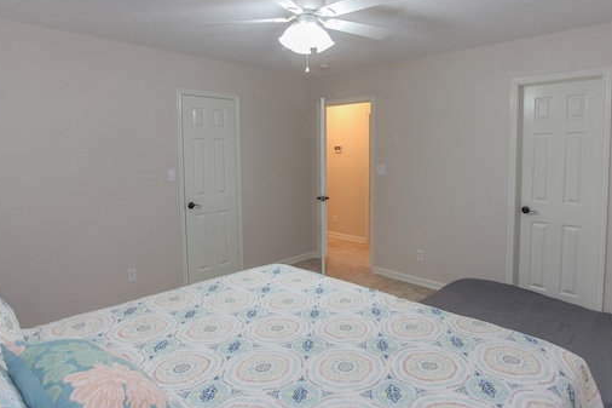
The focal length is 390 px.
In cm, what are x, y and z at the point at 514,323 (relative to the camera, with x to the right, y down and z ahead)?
(135, 77, 247)

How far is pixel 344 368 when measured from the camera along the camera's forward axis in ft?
4.72

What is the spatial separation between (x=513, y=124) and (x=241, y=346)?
9.75ft

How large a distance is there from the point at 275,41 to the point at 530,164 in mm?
2482

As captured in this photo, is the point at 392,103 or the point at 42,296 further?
the point at 392,103

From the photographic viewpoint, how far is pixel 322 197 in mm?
3751

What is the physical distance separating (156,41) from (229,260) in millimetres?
2302

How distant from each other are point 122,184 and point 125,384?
2.75 m

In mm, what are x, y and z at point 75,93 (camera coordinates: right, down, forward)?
(-1831, -885, 3180)

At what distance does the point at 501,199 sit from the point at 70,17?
3.71 m

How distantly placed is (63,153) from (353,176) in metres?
3.99

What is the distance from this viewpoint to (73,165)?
3.23 meters

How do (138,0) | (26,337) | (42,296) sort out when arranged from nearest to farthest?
(26,337)
(138,0)
(42,296)

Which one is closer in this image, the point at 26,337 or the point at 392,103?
the point at 26,337

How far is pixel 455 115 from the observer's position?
3.66 metres

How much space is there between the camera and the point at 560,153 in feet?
10.2

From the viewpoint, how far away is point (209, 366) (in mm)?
1479

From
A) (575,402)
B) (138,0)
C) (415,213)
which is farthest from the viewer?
(415,213)

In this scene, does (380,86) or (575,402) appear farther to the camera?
(380,86)

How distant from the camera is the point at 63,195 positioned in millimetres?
3206

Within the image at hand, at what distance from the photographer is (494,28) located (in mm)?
2864

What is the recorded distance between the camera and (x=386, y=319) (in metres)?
1.81

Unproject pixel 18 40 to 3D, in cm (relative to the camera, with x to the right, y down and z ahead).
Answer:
(-207, -119, 288)
